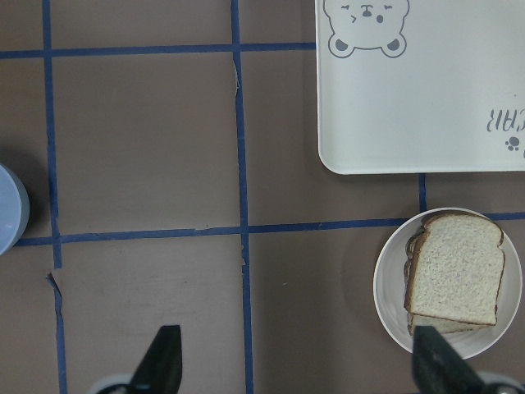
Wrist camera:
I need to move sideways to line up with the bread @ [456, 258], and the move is 23 centimetres right.
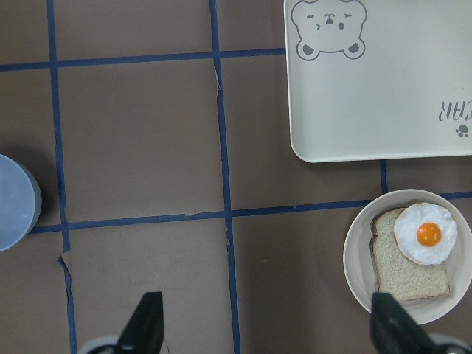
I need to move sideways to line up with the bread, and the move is 24 centimetres right.
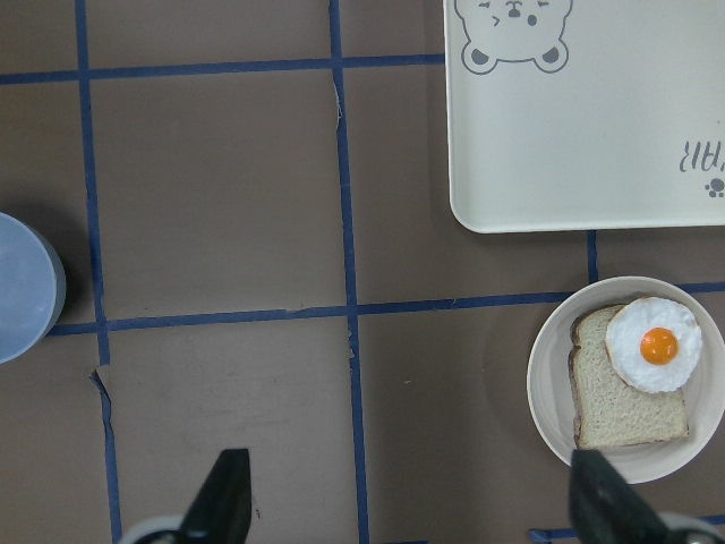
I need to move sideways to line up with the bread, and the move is 23 centimetres right.
